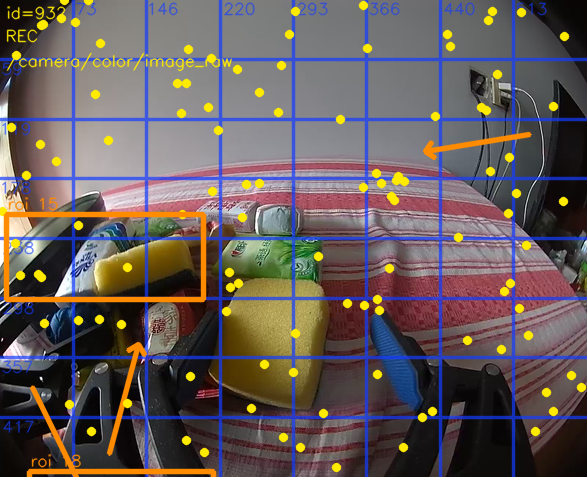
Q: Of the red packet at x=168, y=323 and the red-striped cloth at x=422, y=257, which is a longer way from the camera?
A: The red-striped cloth.
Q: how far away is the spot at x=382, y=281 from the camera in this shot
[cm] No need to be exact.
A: 15 centimetres.
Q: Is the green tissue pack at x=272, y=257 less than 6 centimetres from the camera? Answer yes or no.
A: No.
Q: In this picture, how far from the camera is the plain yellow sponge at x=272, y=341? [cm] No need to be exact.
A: 10 centimetres.
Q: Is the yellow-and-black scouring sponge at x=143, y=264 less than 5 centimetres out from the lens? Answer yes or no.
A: No.
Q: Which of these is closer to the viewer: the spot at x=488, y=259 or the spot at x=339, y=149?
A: The spot at x=488, y=259.
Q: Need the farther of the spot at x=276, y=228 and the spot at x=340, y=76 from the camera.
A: The spot at x=340, y=76.
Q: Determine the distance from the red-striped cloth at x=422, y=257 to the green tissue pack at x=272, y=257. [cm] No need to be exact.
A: 13 centimetres.
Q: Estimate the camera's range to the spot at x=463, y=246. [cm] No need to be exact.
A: 19 centimetres.
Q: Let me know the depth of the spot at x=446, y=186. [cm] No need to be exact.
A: 34 centimetres.
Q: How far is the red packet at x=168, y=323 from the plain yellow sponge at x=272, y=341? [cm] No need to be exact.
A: 5 centimetres.
